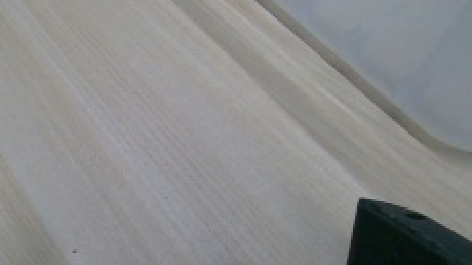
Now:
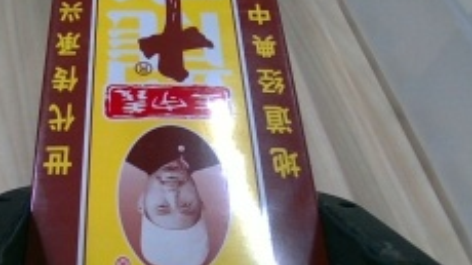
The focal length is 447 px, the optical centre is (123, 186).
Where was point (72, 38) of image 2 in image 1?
out of view
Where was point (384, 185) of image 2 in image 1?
[227, 15]
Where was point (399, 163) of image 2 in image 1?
out of view
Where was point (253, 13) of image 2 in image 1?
out of view
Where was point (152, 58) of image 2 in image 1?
out of view
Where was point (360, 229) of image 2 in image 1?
on the gripper
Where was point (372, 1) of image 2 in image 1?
out of view
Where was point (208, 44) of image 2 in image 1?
out of view
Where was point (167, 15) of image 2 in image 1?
out of view
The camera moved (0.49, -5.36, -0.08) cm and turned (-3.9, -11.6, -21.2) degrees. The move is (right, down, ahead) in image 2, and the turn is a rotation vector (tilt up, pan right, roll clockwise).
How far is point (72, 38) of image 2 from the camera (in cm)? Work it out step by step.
Match in image 1: out of view, so can't triangulate
Estimated depth ≈ 9.5 cm
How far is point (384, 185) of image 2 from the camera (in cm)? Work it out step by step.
Match in image 1: (227, 15)
Lens distortion: small
With the camera's turn undone = (227, 15) rotated by (3.9, 11.6, 21.2) degrees = (400, 36)
Disparity in y = 36 - 185 = -149 px
Pixels from centre = 36 - 186 = -150 px
Depth = (focal length * move down - pixels from centre * move ahead) / disparity = (447 * (-5.36) - (-150) * (-0.08)) / (-149) = (-2395.92 - 12) / (-149) = -2407.92 / (-149) = 16.2 cm
